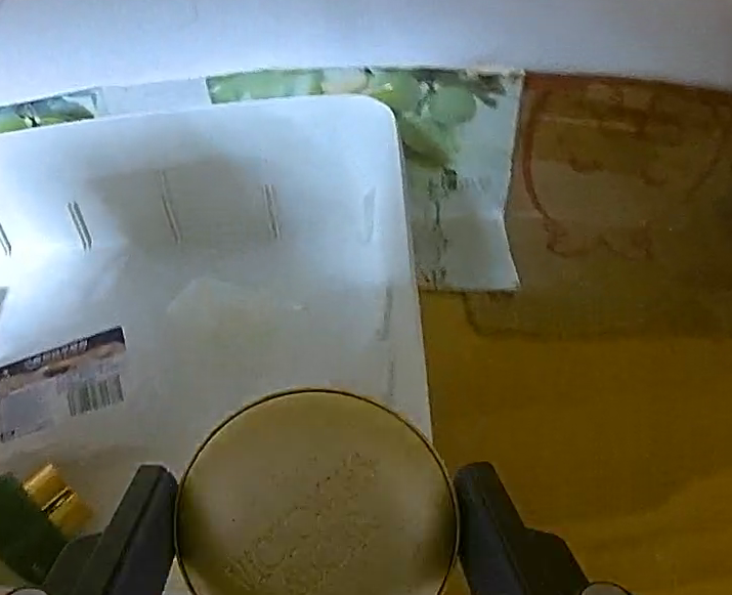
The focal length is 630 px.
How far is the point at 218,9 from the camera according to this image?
265 mm

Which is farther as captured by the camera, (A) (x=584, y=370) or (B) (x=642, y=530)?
(A) (x=584, y=370)

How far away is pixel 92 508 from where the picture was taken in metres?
0.23

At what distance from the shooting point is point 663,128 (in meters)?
0.32

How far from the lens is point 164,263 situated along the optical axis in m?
0.35

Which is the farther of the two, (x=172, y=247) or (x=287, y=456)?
(x=172, y=247)

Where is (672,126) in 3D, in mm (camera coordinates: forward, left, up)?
(315, -172, 96)

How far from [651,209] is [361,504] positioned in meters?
0.32

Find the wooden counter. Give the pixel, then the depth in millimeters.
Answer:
(668, 514), 243 millimeters

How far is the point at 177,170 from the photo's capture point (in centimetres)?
32.2

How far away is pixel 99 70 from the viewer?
0.925 feet

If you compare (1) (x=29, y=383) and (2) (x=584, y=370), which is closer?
(1) (x=29, y=383)

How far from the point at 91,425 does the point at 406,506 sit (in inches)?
7.17

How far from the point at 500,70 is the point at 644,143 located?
100 millimetres

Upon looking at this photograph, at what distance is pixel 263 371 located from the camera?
29.7 cm

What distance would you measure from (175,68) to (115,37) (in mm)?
34

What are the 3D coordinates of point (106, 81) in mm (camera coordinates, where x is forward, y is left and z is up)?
(287, 129, 111)

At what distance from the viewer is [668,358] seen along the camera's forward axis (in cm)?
29.8
